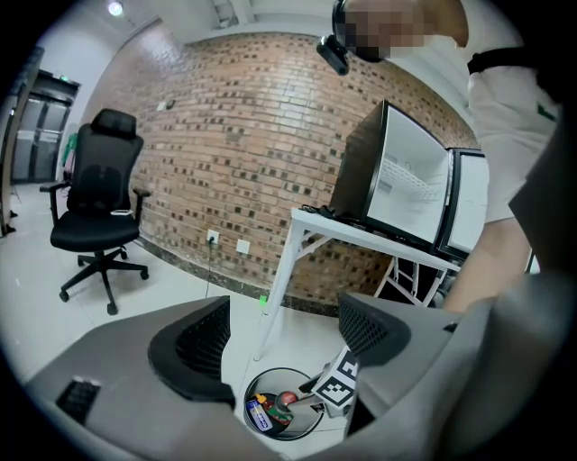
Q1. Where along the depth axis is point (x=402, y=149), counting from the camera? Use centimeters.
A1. 49.2 centimeters

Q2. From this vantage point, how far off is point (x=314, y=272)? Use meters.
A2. 0.942 meters

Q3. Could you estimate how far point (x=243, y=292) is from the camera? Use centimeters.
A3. 98.8 centimeters

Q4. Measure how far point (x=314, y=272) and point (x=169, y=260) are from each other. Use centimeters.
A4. 126.3 centimeters

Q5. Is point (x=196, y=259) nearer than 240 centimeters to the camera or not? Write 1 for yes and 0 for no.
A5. 1

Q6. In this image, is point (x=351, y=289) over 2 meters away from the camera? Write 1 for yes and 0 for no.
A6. 0

